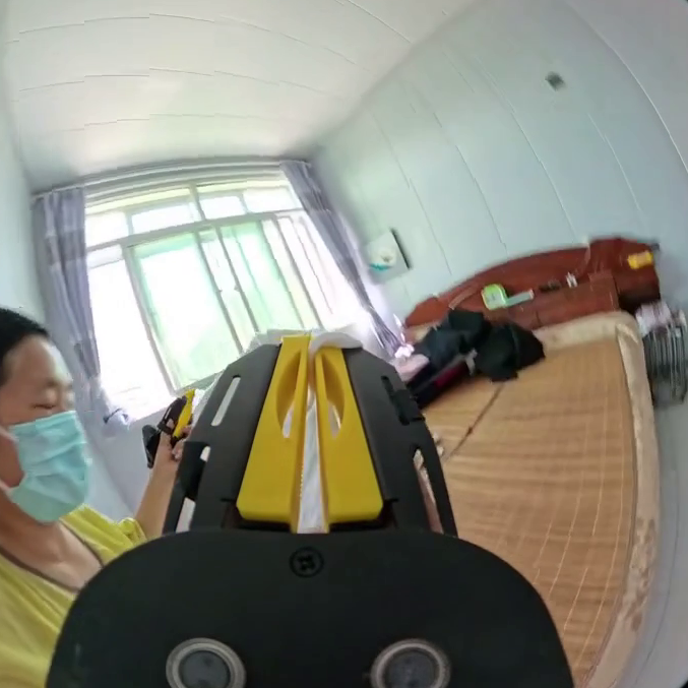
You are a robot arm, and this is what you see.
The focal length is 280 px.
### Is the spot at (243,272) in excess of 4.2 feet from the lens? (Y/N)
Y

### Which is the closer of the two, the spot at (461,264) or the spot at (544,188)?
the spot at (544,188)

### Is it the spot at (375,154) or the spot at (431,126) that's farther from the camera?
the spot at (375,154)

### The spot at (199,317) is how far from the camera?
roughly 7 feet

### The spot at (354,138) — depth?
roughly 8 feet

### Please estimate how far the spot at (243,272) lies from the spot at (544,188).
roughly 9 feet

